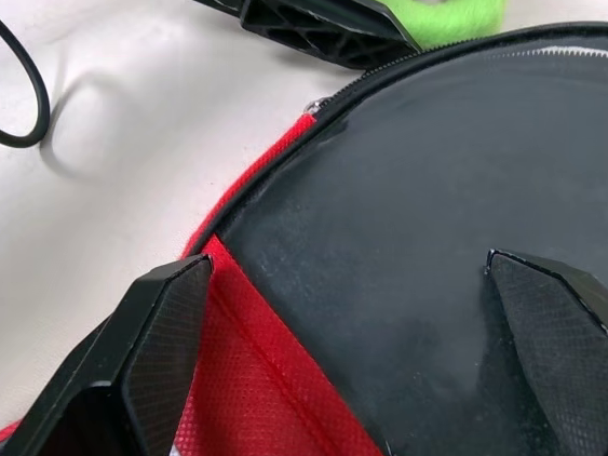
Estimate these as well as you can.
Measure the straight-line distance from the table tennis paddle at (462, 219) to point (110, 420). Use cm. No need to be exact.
About 9cm apart.
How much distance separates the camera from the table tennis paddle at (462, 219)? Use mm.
I'd estimate 111mm.
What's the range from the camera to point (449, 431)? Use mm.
It's roughly 88mm from the lens.
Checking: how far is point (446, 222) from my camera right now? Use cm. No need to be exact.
Point (446, 222) sits about 11cm away.
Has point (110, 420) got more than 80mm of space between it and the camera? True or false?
False.
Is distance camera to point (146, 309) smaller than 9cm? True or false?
True.
